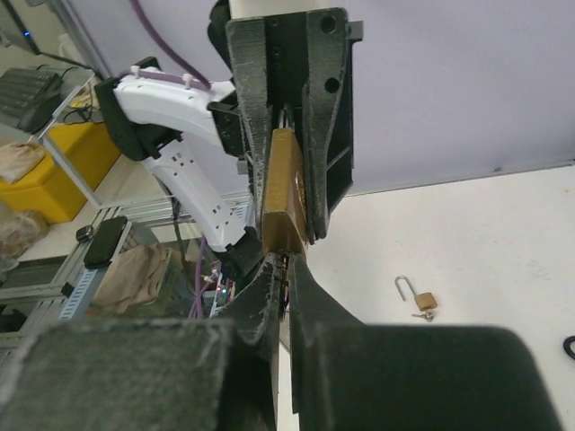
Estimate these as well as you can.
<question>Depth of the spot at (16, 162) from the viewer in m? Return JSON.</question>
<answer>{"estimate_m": 2.292}</answer>
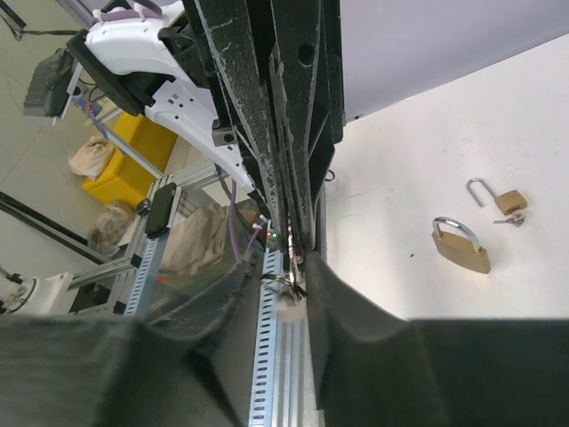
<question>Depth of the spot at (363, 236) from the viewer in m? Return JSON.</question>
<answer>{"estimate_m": 0.561}</answer>
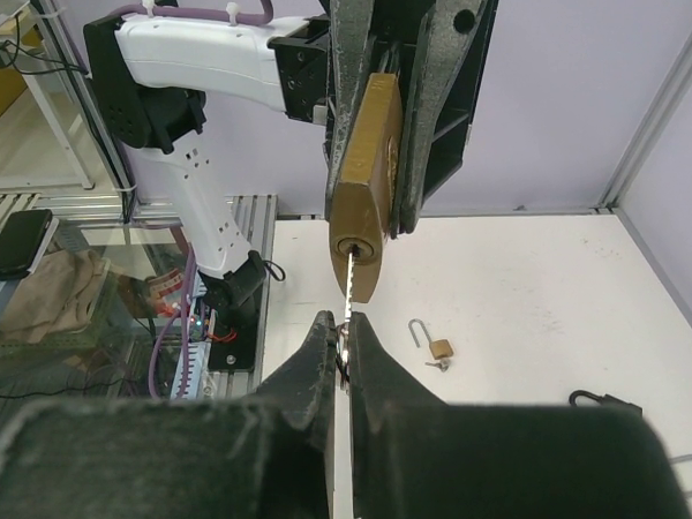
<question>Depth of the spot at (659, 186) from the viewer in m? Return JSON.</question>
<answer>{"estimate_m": 0.842}</answer>
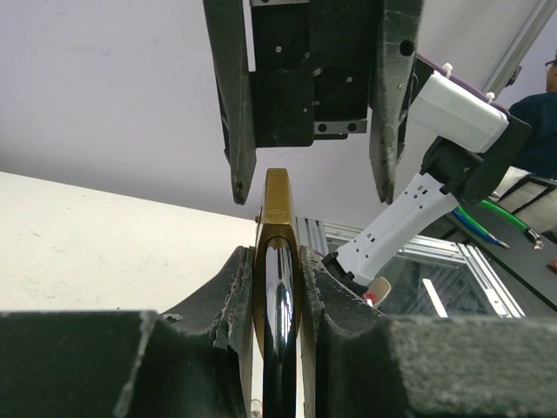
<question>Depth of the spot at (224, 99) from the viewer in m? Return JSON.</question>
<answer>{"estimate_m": 0.178}</answer>
